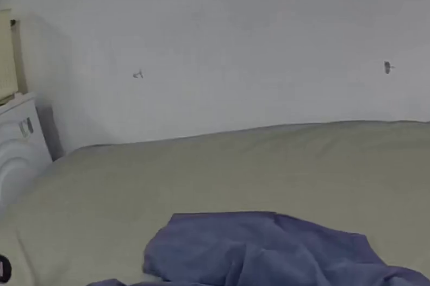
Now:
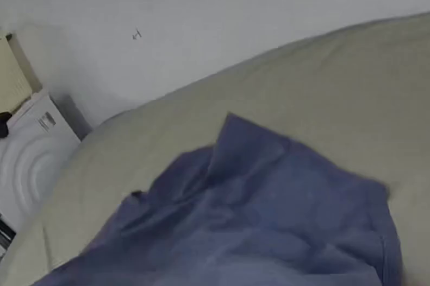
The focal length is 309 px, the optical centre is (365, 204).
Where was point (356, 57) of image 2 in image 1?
[348, 155]
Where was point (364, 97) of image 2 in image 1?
[362, 193]
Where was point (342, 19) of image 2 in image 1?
[328, 112]
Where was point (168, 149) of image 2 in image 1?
[174, 200]
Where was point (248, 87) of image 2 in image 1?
[249, 159]
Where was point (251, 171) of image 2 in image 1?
[282, 239]
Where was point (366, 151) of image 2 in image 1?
[372, 237]
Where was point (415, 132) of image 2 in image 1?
[407, 227]
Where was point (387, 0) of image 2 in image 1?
[370, 104]
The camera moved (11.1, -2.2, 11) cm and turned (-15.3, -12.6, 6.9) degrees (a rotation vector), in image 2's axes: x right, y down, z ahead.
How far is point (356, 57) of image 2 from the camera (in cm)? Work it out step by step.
In image 1: (348, 155)
Lens distortion: too large to triangulate
Depth by eye ≈ 57.7 cm
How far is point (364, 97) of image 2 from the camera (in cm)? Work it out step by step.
In image 1: (362, 193)
Lens distortion: too large to triangulate
Depth by eye ≈ 43.9 cm
